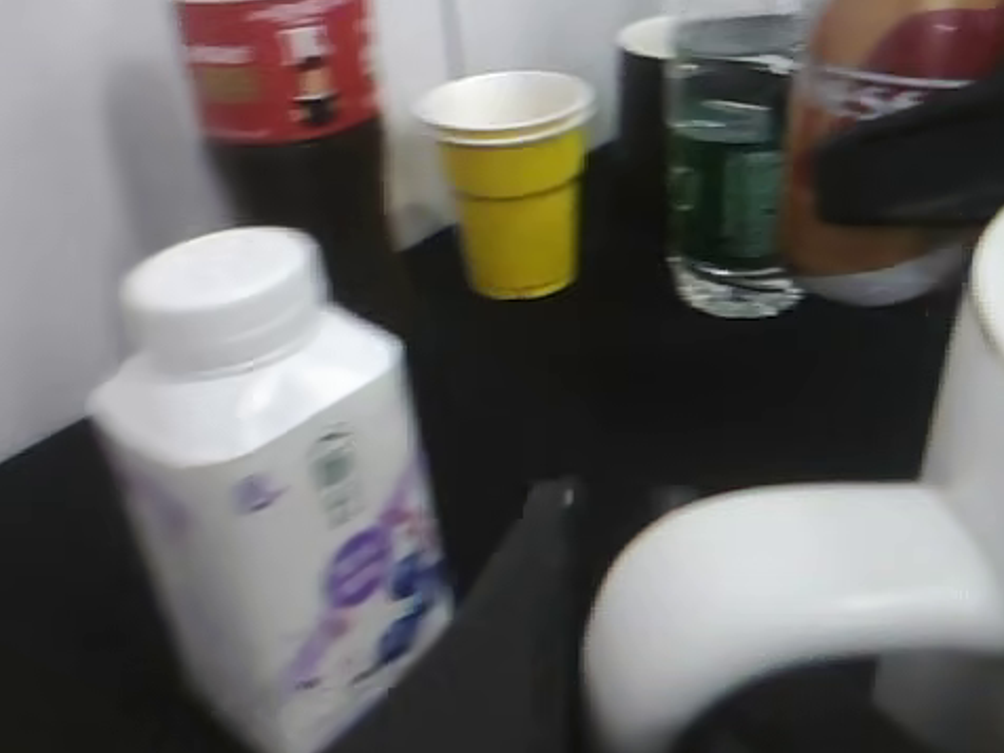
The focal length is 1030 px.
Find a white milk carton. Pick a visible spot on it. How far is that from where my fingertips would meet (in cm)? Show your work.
Where the fingertips would meet: at (610, 554), depth ≈ 12.0 cm
White milk carton: at (275, 486), depth ≈ 22.8 cm
Ahead = object depth − fingertip depth = 22.8 − 12.0 = 10.8 cm
Right of the fingertips ≈ -7.1 cm
Down from the fingertips ≈ 1.3 cm
Straight-line distance = √(ahead² + right² + down²) = √(10.8² + (-7.1)² + 1.3²) = 13.0 cm
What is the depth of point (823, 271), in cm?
22.8
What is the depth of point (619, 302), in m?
0.448
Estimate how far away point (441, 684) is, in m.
0.077
